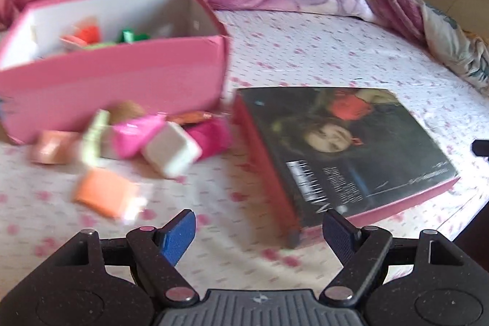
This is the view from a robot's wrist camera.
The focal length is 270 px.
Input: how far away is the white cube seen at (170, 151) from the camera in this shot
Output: Roughly 25.9 centimetres.
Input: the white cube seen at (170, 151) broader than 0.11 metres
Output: No.
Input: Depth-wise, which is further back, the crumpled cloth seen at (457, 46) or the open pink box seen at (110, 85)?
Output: The crumpled cloth.
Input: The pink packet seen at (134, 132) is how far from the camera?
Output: Roughly 25.3 centimetres.
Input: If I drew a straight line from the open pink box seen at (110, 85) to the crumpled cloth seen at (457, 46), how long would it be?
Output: Roughly 100.8 centimetres.
